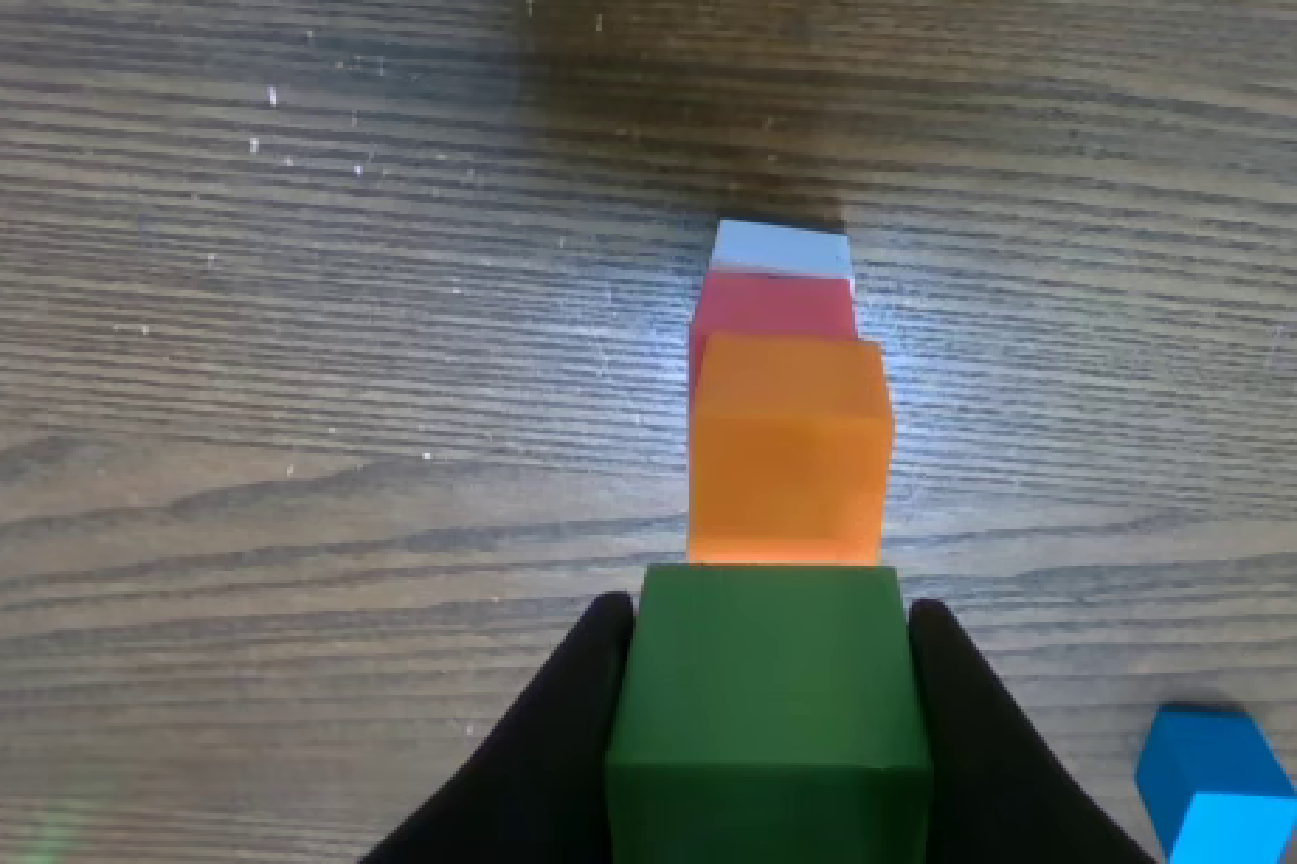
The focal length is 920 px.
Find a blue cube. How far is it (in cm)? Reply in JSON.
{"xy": [1214, 795], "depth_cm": 21.3}
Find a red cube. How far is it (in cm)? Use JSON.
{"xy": [769, 305], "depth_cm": 15.5}
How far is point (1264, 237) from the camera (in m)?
0.18
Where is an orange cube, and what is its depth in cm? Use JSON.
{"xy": [789, 448], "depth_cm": 12.4}
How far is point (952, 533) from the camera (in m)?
0.21
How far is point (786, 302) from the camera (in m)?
0.15
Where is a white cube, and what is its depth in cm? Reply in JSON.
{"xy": [789, 251], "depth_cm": 17.3}
